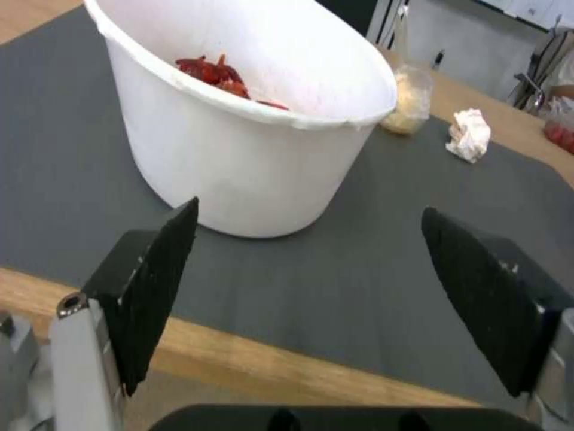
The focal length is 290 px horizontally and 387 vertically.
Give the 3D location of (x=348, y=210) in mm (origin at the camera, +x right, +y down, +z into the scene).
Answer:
(59, -5, 276)

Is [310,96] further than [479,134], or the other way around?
[479,134]

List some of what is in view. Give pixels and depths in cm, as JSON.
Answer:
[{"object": "bowl", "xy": [240, 137], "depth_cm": 15.1}]

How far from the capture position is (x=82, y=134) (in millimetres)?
227

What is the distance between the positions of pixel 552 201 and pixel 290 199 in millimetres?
462

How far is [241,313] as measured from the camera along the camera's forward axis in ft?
0.602

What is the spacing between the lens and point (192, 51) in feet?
0.943

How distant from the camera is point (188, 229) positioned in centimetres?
11.8

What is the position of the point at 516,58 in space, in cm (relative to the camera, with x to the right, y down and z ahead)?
(231.7, -120.2, 288.3)

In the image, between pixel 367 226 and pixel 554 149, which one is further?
pixel 554 149

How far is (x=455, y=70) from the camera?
300.1 centimetres

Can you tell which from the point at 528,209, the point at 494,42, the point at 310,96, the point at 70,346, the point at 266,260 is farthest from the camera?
the point at 494,42

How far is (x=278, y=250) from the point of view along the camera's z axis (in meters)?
0.221

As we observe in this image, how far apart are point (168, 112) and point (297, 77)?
18.3 centimetres

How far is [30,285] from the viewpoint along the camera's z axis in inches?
6.16

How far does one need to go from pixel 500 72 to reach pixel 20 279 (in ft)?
12.619

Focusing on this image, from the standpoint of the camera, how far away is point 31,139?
0.688ft

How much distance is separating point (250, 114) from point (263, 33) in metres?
0.200
